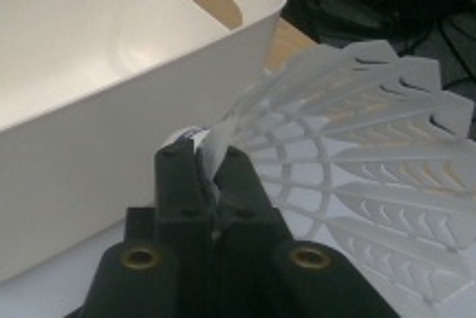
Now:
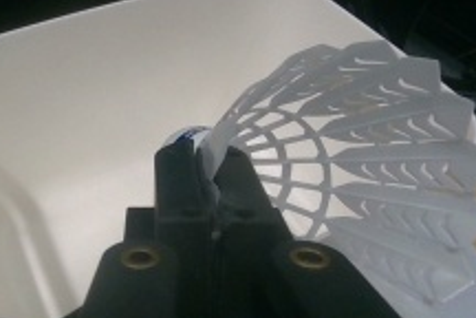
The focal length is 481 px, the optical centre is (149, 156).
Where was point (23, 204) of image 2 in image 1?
out of view
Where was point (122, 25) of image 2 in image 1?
out of view
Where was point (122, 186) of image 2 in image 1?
[30, 104]
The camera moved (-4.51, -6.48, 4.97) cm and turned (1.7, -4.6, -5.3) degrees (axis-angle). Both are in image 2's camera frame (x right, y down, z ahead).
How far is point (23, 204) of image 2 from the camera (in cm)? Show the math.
In image 1: out of view, so can't triangulate
Estimated depth ≈ 35.1 cm
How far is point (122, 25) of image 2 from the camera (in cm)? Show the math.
In image 1: out of view, so can't triangulate
Estimated depth ≈ 29.7 cm
